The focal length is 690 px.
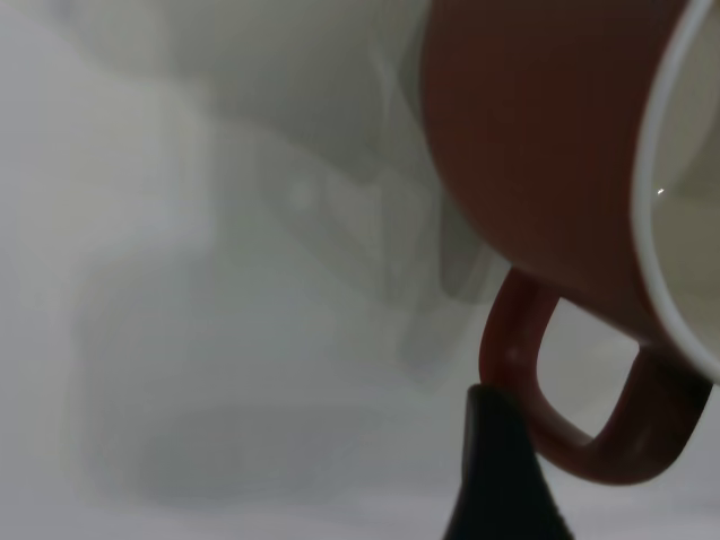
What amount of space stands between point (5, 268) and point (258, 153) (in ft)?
0.233

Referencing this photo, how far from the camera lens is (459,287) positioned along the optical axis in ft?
0.674

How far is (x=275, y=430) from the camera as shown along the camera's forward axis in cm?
21.2

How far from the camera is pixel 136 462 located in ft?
0.681

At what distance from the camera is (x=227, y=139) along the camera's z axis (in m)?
0.178

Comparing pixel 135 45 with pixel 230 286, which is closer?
pixel 135 45

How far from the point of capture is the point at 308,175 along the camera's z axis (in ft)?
0.606

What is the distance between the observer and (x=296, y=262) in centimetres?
19.3

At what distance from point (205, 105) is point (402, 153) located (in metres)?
0.053

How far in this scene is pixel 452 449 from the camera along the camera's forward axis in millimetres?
227

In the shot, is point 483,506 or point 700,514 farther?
point 700,514

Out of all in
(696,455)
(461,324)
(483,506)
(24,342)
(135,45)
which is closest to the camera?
(483,506)

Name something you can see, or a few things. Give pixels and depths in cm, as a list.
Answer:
- red loop handle [563,383]: 22.5 cm

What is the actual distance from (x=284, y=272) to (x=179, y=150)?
0.141 ft

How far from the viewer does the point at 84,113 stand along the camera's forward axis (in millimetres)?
170

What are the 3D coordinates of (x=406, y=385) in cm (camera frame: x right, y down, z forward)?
(1.4, 3.6, 21.5)

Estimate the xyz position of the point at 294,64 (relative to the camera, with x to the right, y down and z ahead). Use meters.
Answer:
(-0.016, -0.051, 0.174)
